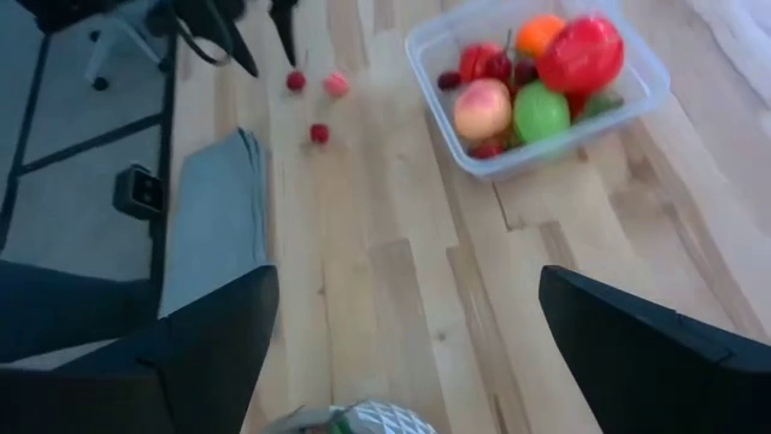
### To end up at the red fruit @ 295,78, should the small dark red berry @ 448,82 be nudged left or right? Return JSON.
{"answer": "left"}

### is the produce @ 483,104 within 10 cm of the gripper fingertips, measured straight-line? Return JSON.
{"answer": false}

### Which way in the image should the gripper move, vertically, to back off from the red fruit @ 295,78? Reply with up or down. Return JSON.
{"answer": "down"}

